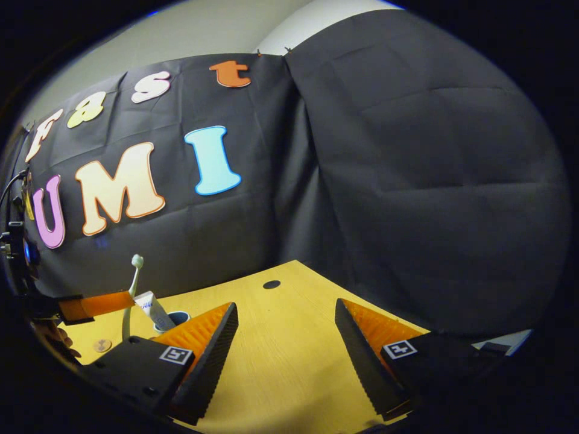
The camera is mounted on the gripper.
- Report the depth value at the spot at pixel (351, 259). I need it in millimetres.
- approx. 843 mm
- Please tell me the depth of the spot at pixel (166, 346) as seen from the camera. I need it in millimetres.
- approx. 60 mm
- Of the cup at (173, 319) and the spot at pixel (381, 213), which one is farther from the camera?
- the spot at pixel (381, 213)
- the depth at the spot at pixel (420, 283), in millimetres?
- approx. 532 mm
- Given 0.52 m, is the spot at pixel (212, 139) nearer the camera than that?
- nope
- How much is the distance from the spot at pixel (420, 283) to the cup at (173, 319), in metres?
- approx. 0.739 m
